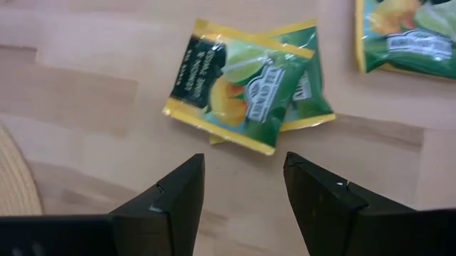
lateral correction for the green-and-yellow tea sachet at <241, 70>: 0.2 cm left
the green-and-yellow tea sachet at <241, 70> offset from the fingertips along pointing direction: 4.9 cm
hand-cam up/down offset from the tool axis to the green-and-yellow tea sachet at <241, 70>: 3.8 cm up
